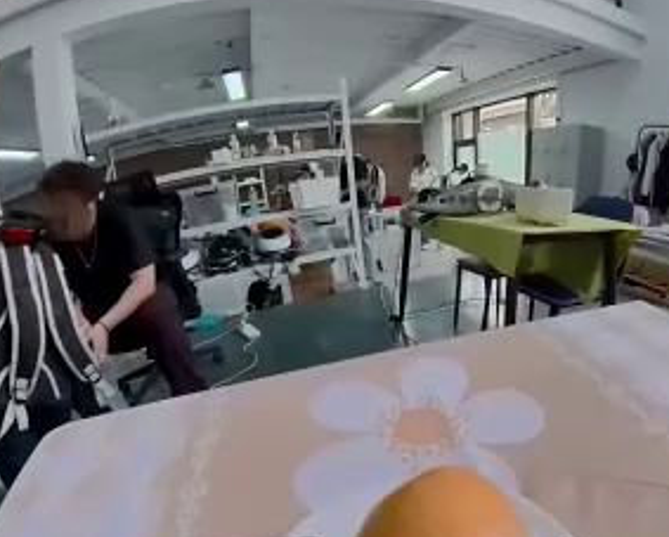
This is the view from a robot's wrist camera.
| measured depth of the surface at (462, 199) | 157.1 cm. |
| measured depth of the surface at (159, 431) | 28.0 cm. |
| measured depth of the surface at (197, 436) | 26.5 cm. |
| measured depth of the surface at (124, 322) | 150.0 cm. |
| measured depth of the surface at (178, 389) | 153.3 cm. |
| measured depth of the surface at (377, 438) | 21.9 cm. |
